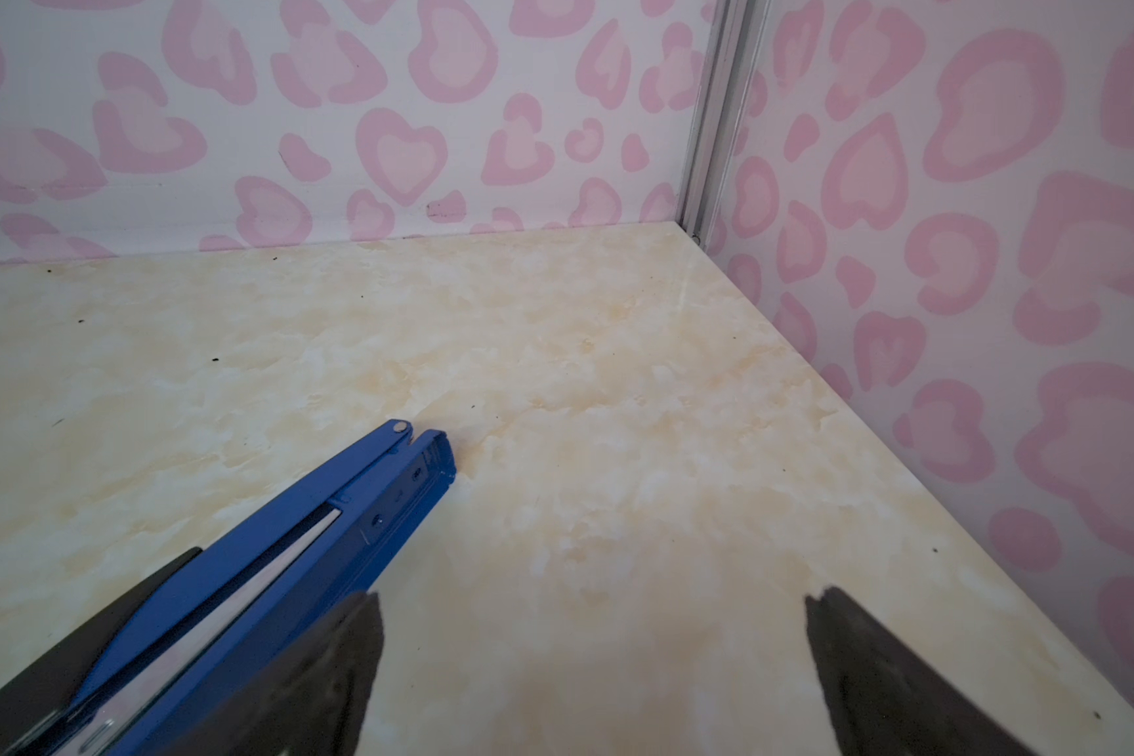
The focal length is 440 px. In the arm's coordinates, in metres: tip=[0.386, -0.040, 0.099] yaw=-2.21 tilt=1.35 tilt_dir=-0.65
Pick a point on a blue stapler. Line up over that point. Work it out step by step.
Blue stapler: at (125, 686)
Spot straight below the gripper: (572, 738)
Gap right in the picture ≈ -0.141 m
Gap up in the picture ≈ 0.007 m
Picture right, in the arm's axes = (cos(yaw), sin(yaw)) = (cos(-2.21), sin(-2.21)) = (-0.597, -0.803)
Picture up, in the arm's axes = (-sin(yaw), cos(yaw)) = (0.803, -0.597)
Move = gap right × picture right + gap up × picture up = -0.141 × (-0.597, -0.803) + 0.007 × (0.803, -0.597) = (0.090, 0.109) m
Goal = tip + move = (0.386, -0.040) + (0.090, 0.109) = (0.476, 0.069) m
Length of the move = √(0.090² + 0.109²) = 0.141 m
Lined up to begin with (within 0.02 m)? 0.141 ≥ 0.02, so no
